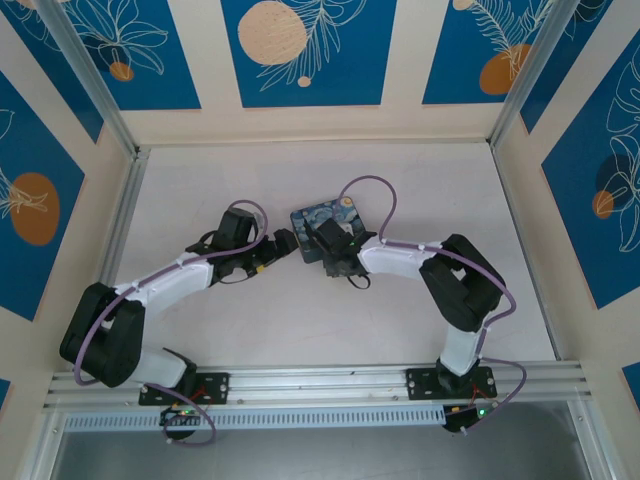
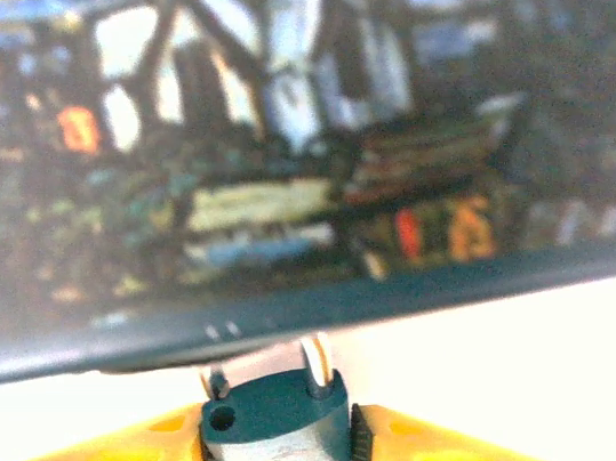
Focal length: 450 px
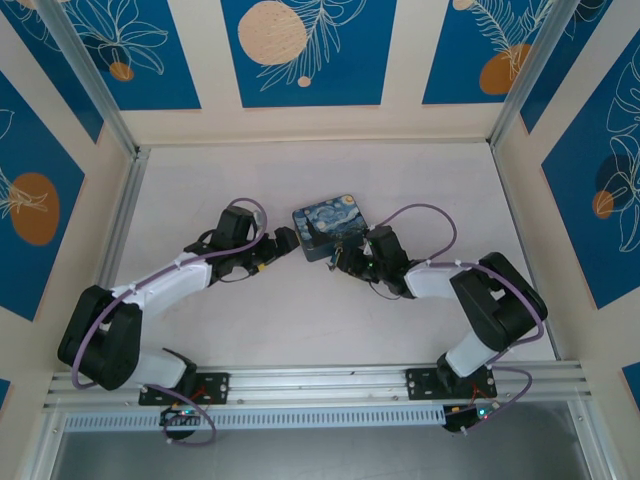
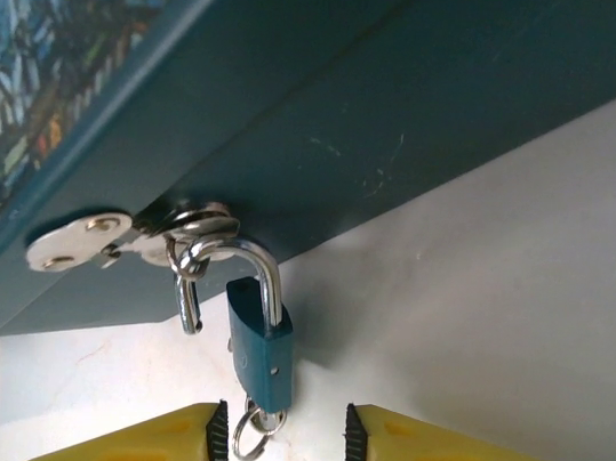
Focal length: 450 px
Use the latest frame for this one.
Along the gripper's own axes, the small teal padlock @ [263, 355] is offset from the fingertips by 0.005 m left, 0.009 m up and 0.012 m forward.
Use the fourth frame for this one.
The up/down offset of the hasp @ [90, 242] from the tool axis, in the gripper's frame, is 0.044 m up.
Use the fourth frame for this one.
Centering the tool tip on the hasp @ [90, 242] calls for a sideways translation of 0.031 m left.
